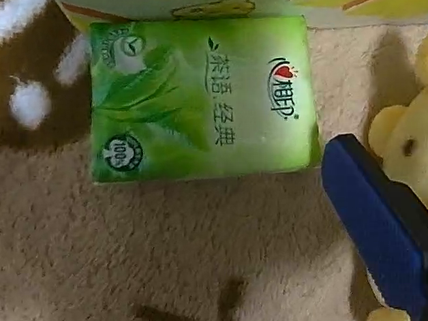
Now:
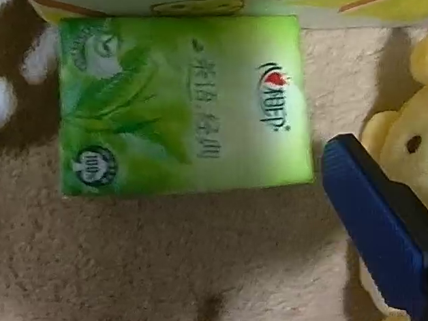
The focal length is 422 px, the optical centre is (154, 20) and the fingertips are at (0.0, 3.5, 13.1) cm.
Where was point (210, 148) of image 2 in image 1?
[226, 135]
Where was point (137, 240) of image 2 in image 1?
[164, 227]
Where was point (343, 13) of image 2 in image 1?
[347, 11]
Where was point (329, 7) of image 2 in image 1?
[333, 7]
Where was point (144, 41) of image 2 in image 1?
[165, 42]
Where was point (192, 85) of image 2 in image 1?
[209, 79]
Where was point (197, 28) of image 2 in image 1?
[213, 28]
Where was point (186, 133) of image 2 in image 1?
[205, 122]
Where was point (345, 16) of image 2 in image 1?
[349, 15]
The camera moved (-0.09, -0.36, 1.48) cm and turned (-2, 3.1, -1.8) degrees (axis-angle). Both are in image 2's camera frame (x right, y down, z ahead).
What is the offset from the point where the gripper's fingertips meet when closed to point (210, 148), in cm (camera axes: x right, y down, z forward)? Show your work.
In image 1: (226, 135)
Lens distortion: small
Without the rotation = (226, 135) rotated by (2, -3.1, 1.8) degrees = (199, 120)
Shift in y = 120 - 148 = -28 px
Pixels from centre = 120 - 20 = 100 px
Depth = (focal length * move down - pixels from centre * move ahead) / shift = (422 * (-0.36) - 100 * 1.48) / (-28) = (-151.92 - 148) / (-28) = -299.92 / (-28) = 10.7 cm
Right of the camera ≈ 1.5 cm
Down from the camera ≈ 3.4 cm
Offset = (right, down, depth) - fingertips = (1.5, 3.4, 10.7) - (0.0, 3.5, 13.1) = (1.5, -0.1, -2.4) cm
If I closed now, would that point be between the fingertips? yes
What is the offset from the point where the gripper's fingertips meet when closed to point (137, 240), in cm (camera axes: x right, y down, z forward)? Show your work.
In image 1: (164, 227)
Lens distortion: too large to triangulate
Estimated depth ≈ 12.6 cm
Right of the camera ≈ -0.6 cm
Down from the camera ≈ 7.3 cm
Offset = (right, down, depth) - fingertips = (-0.6, 7.3, 12.6) - (0.0, 3.5, 13.1) = (-0.6, 3.8, -0.5) cm
If I closed now, would that point be between the fingertips? no
